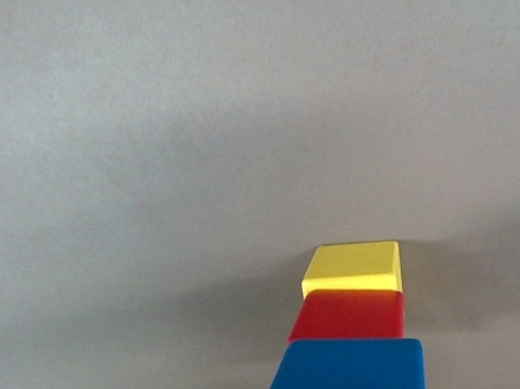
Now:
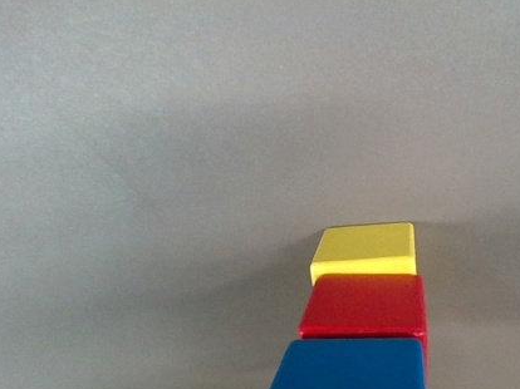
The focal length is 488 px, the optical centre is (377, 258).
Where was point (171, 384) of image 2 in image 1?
[172, 386]
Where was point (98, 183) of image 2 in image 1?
[98, 192]
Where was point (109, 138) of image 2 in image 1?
[108, 148]
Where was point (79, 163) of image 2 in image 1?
[79, 172]
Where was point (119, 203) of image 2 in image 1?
[119, 211]
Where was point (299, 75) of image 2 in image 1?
[292, 85]
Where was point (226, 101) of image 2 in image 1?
[222, 110]
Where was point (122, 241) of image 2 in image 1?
[122, 248]
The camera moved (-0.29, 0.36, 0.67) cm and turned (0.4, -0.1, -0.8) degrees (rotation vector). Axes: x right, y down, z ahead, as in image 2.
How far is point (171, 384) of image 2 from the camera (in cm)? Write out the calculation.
Match in image 1: (172, 386)
Lens distortion: small
Corrected for the turn = (172, 386) rotated by (-0.4, 0.1, 0.8) degrees = (171, 387)
Parallax in y = 387 − 384 = 3 px, too small to triangulate
Estimated depth ≈ 32.5 cm
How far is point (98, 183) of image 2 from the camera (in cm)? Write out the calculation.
Match in image 1: (98, 192)
Lens distortion: small
Corrected for the turn = (98, 192) rotated by (-0.4, 0.1, 0.8) degrees = (100, 192)
Parallax in y = 192 − 183 = 9 px, too small to triangulate
Estimated depth ≈ 26.9 cm
